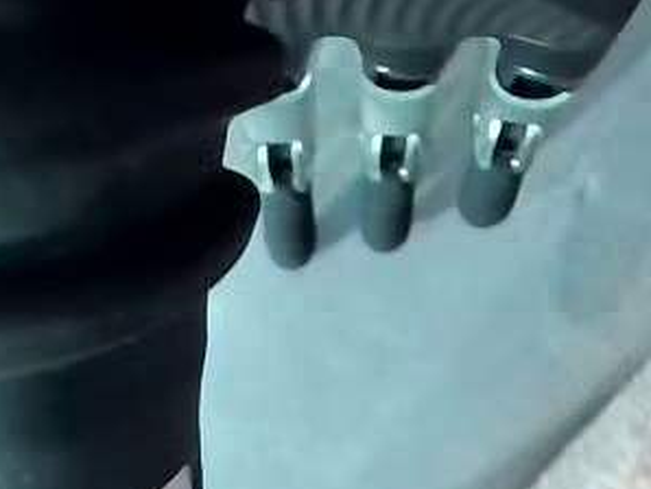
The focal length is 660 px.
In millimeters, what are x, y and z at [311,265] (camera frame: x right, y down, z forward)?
(-4, 6, 208)

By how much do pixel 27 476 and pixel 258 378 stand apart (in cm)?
14.6

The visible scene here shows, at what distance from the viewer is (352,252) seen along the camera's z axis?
0.21 meters

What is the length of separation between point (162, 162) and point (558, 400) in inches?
6.81

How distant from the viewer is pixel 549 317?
0.650 feet

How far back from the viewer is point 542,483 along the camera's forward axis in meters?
0.20

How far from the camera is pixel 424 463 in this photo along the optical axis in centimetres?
20.0

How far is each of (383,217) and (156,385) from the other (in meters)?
0.14

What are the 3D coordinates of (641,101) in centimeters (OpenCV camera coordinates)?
(9.7, -4.4, 19.9)

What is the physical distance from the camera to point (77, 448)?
0.06 m

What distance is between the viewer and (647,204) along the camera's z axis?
19.7 centimetres

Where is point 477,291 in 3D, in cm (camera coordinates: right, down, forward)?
(4.7, 1.4, 20.1)

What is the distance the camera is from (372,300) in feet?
0.67

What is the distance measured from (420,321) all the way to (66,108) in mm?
166

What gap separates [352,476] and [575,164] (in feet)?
0.39

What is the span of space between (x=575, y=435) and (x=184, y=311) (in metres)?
0.17

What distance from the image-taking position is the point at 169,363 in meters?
0.07

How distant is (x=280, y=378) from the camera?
207 millimetres
